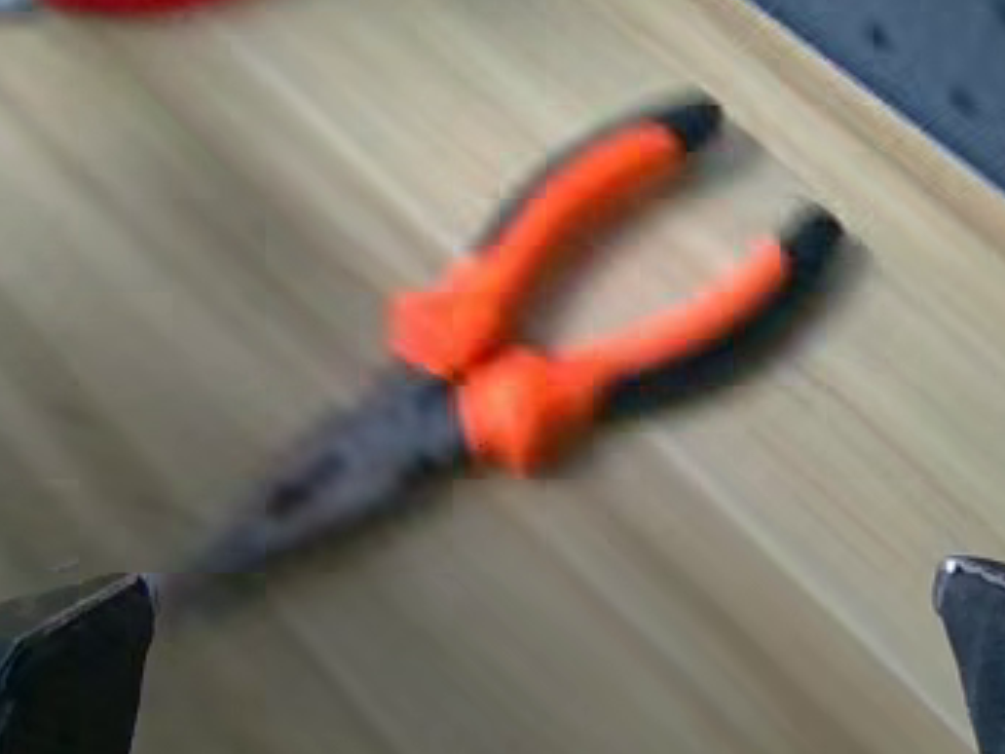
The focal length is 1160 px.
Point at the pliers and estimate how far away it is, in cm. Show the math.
Position in the image: (468, 395)
Endpoints: (402, 297), (549, 463)
Span in the image = √((549 - 402)² + (463 - 297)²) = 222 px
Actual span ≈ 4.7 cm
Distance = focal length × actual span / span in the image = 1160 × 4.7 / 222 = 24.6 cm
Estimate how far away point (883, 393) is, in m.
0.23
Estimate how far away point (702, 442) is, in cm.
23.1
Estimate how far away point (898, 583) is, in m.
0.22
